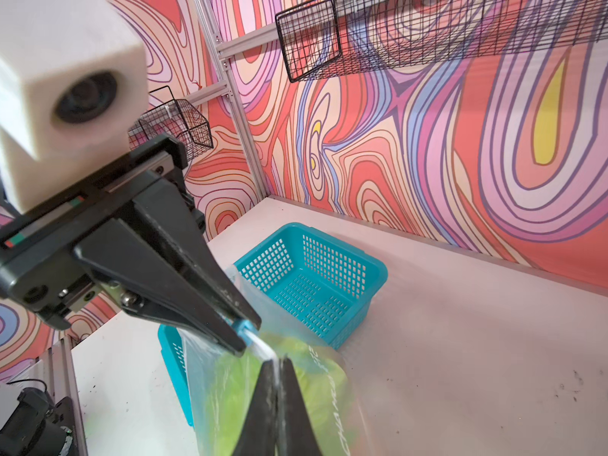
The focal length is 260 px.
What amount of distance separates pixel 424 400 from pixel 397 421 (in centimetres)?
4.9

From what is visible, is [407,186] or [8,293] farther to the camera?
[407,186]

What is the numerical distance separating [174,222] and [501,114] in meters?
0.528

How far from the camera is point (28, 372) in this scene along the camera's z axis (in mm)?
547

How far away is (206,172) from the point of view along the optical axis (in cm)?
81.3

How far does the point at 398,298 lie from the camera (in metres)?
0.515

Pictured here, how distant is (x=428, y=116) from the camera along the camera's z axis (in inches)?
20.21

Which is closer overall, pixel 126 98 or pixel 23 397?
pixel 126 98

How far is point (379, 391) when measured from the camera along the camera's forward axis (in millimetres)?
397

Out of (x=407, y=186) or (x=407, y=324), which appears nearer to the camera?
(x=407, y=324)

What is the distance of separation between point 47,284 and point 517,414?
494 mm

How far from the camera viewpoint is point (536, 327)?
0.429 metres

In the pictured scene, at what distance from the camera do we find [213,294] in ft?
0.387

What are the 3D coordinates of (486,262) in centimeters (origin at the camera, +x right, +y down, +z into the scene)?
(35.4, 6.3, 53.9)

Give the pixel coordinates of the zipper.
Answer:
(263, 345)

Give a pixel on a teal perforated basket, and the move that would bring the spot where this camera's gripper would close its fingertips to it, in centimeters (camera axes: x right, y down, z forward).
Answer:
(306, 276), offset (1.4, 5.7, 50.6)

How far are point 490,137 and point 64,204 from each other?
0.573 metres

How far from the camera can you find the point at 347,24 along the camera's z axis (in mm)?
501

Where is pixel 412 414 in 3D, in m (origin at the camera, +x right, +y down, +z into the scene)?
(0.146, 0.240, 0.368)
